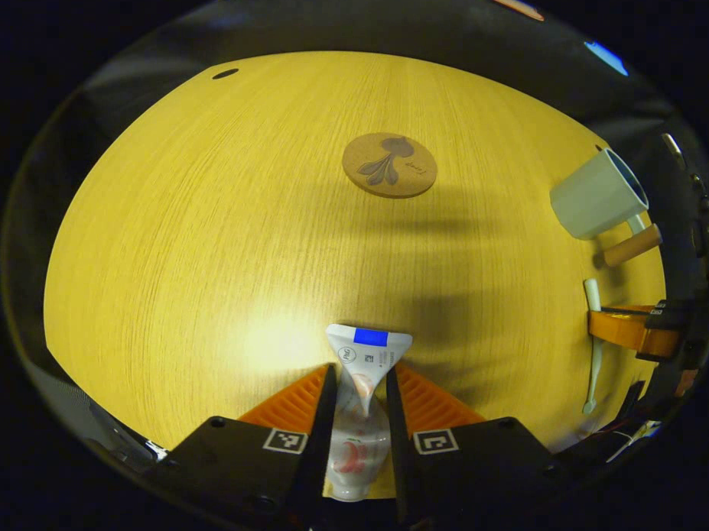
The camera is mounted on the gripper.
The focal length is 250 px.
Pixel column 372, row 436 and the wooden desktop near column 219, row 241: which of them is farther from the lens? The wooden desktop near column 219, row 241.
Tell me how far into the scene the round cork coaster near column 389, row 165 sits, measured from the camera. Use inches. 7.4 inches.
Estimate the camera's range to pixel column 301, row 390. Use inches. 4.3 inches.
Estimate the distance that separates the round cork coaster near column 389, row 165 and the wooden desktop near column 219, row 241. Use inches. 5.9 inches.
